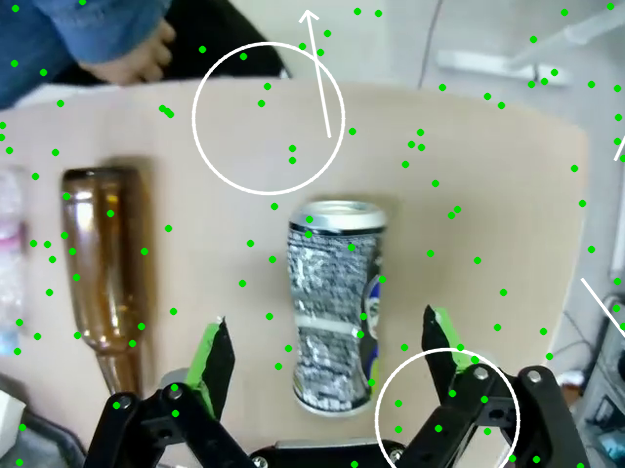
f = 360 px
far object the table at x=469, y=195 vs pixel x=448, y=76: pixel x=448, y=76
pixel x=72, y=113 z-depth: 21 cm
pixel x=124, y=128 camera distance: 20 cm
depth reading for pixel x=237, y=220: 21 cm
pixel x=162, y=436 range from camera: 9 cm
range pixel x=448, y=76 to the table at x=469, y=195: 83 cm
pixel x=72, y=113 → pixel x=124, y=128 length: 6 cm
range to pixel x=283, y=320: 22 cm
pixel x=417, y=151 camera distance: 18 cm
